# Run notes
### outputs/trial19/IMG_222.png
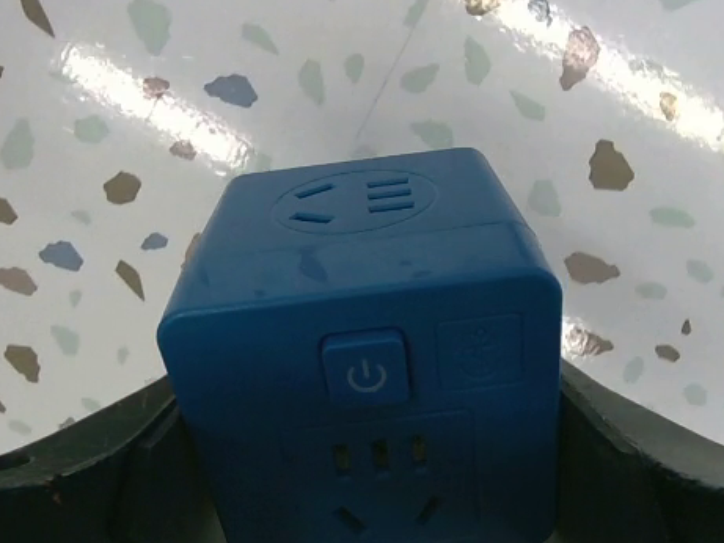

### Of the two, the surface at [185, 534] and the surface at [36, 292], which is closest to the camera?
the surface at [185, 534]

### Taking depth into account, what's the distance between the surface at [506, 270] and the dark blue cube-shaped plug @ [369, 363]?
0.9 inches

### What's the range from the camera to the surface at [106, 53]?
9.2 inches

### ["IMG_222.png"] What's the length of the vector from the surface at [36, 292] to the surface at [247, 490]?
8.3 inches

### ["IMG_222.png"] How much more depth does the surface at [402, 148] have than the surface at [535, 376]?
5.4 inches

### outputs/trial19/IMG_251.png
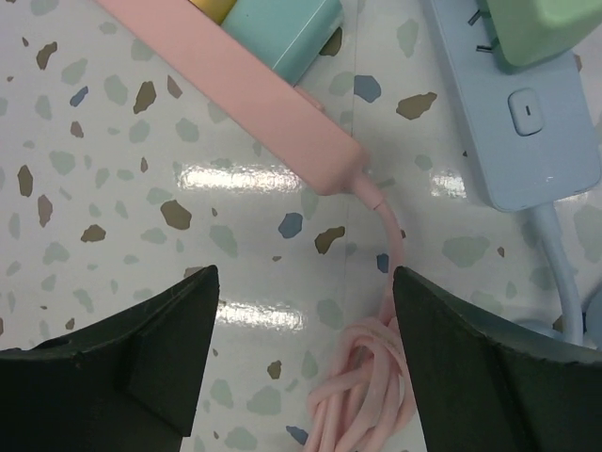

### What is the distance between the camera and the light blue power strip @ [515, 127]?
5.9 inches

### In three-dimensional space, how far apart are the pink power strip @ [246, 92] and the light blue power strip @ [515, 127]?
4.4 inches

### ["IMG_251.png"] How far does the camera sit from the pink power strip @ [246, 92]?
6.1 inches

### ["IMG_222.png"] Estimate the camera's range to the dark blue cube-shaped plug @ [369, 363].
3.4 inches

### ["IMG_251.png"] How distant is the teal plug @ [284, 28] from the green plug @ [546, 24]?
4.3 inches

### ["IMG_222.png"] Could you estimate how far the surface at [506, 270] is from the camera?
3.4 inches

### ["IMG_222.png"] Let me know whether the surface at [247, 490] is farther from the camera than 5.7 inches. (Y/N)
N

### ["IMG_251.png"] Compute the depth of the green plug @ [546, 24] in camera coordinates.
4.2 inches

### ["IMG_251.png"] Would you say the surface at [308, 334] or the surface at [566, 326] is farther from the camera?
the surface at [308, 334]

